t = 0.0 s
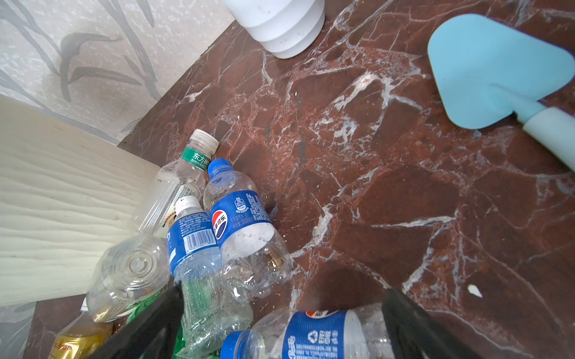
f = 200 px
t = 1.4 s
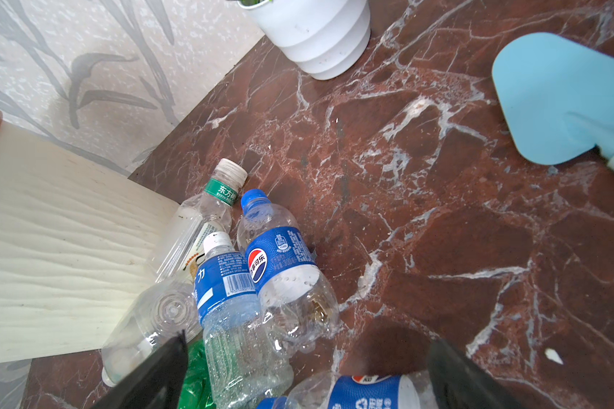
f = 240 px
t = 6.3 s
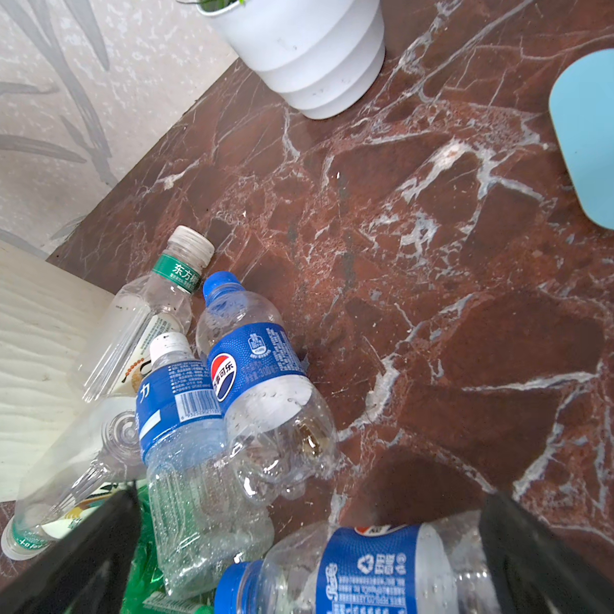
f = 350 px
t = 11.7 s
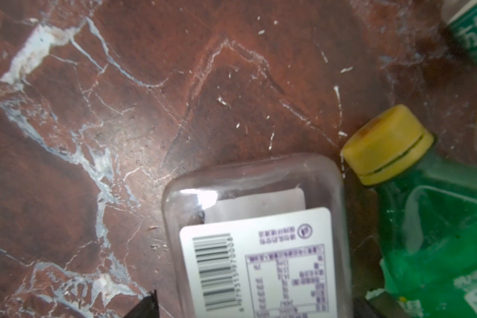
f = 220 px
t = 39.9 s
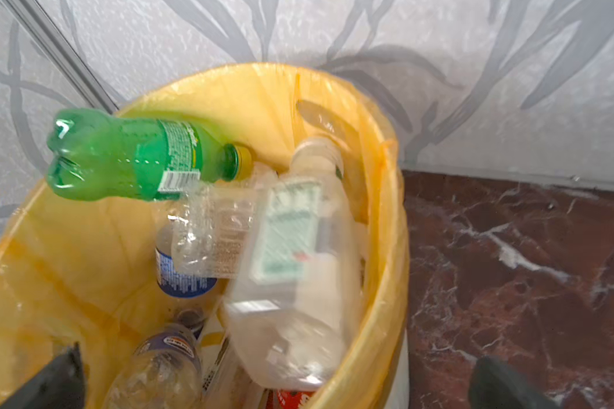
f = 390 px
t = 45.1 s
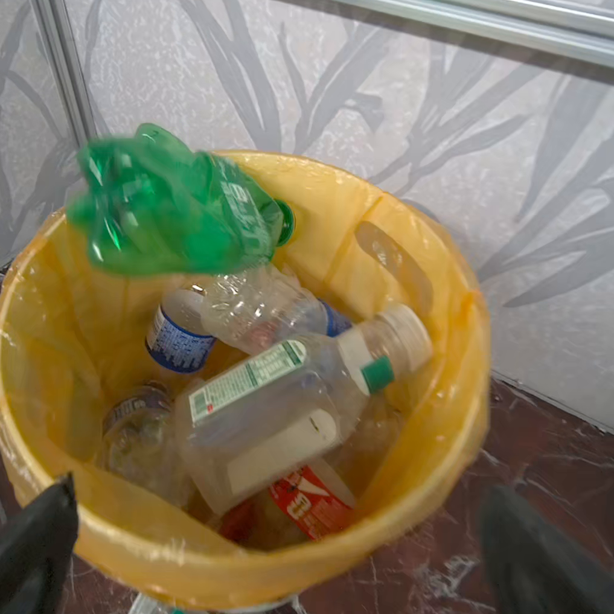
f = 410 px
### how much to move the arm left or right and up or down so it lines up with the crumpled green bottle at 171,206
Left by 6.0 cm, then up by 0.7 cm.

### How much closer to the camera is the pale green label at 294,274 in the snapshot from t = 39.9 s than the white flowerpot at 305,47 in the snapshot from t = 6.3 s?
4.4 cm.

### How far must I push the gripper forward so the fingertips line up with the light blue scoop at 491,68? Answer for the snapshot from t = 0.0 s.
Approx. 11.5 cm.

